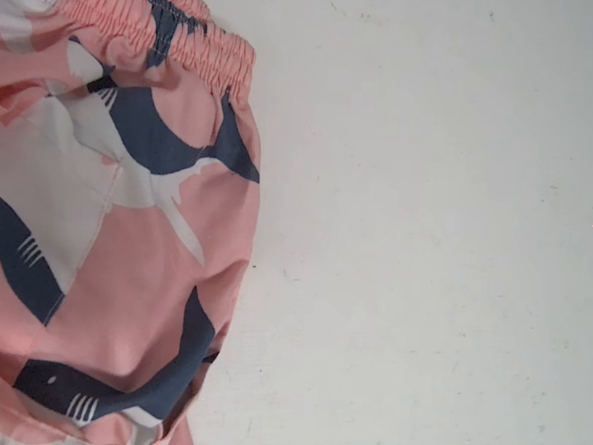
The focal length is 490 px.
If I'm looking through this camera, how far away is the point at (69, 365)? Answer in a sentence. I'd say 17.9 centimetres.
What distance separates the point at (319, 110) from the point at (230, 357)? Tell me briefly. roughly 13.4 centimetres
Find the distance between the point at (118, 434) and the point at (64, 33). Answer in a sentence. I'd say 15.0 centimetres.
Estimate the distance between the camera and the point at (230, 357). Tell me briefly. Somewhere near 23.0 centimetres.
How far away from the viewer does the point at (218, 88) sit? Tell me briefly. About 22.0 centimetres from the camera.
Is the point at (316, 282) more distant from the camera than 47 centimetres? No.
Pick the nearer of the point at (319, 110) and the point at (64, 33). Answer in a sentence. Pretty sure it's the point at (64, 33).
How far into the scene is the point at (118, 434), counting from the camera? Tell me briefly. Maybe 17.6 centimetres.
